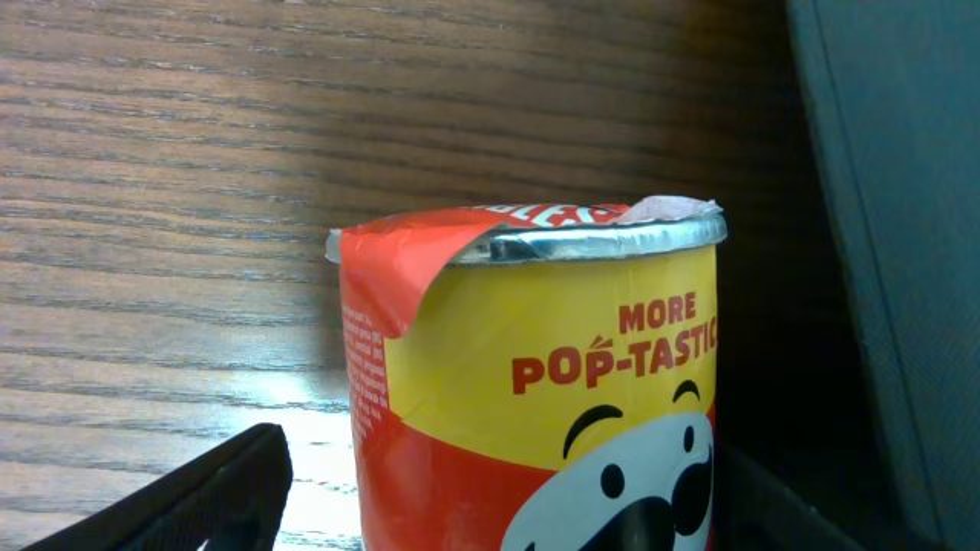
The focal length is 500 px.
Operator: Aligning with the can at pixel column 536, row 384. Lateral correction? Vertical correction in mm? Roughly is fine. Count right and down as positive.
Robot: [+7, -32]
